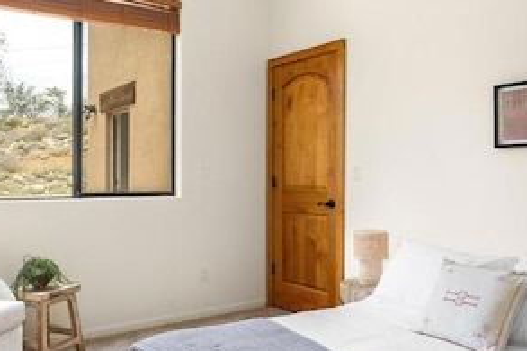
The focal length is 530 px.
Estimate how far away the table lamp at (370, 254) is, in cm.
328.7
